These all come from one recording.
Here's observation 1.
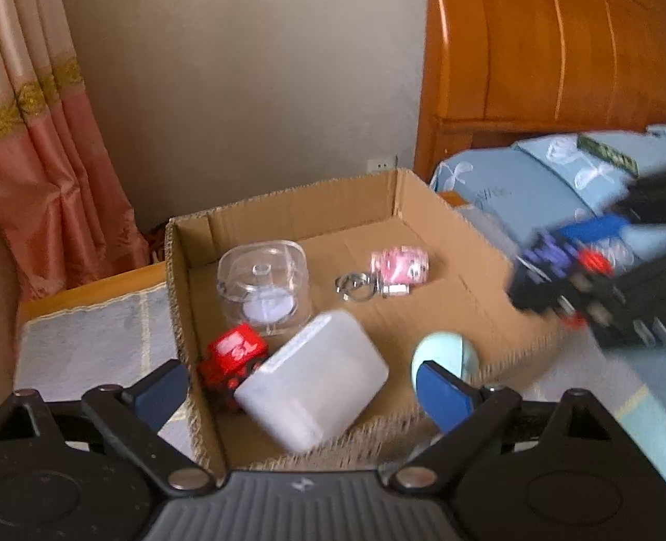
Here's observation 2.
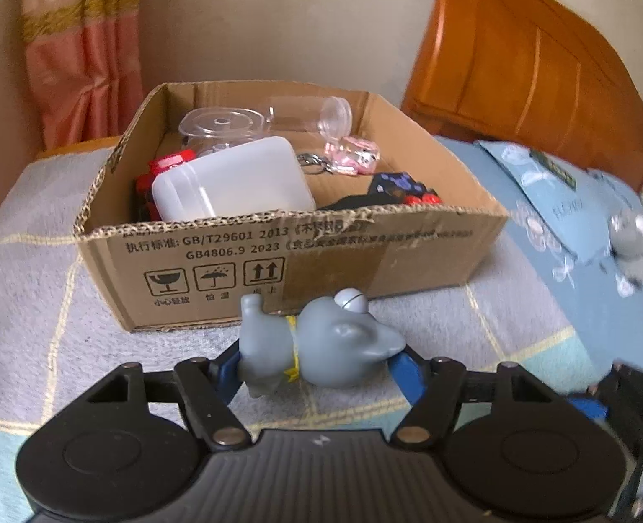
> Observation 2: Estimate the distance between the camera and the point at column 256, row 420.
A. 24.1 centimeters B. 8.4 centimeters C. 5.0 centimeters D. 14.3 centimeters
D
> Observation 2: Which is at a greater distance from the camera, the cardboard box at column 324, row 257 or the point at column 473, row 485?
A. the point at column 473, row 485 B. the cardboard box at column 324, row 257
B
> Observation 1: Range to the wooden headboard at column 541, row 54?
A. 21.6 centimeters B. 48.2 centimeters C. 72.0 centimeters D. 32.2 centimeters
C
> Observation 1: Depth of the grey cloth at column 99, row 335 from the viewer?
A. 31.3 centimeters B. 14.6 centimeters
A
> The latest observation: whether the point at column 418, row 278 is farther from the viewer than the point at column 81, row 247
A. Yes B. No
A
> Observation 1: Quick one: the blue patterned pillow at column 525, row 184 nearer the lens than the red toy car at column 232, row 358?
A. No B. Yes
A
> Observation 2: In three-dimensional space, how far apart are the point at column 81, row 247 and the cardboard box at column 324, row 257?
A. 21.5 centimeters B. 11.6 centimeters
B
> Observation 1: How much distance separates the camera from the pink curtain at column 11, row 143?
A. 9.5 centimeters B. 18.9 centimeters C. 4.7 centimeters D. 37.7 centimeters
D
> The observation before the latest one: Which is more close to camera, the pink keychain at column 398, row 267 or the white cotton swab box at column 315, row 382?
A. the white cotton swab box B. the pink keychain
A
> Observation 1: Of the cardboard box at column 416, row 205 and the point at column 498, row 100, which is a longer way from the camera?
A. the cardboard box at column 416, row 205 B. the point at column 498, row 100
B
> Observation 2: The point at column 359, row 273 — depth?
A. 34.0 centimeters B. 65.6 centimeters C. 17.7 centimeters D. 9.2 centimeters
C
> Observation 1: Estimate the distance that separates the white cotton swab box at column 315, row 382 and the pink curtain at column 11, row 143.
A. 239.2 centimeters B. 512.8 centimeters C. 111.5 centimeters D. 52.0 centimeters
D
